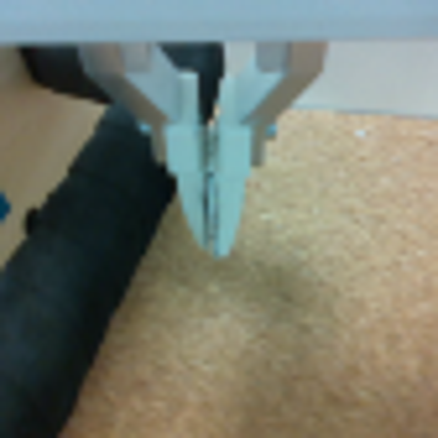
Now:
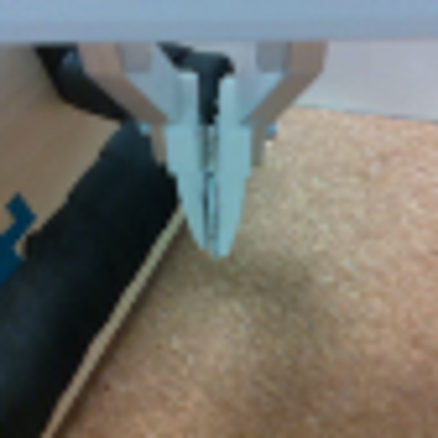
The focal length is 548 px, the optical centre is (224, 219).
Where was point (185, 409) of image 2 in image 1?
out of view
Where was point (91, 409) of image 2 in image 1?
out of view
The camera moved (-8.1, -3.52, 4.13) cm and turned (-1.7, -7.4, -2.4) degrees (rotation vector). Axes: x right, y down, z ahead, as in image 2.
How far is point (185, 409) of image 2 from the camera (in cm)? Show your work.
Match in image 1: out of view, so can't triangulate
Estimated depth ≈ 28.5 cm
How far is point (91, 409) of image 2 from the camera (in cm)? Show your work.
Match in image 1: out of view, so can't triangulate
Estimated depth ≈ 29.6 cm
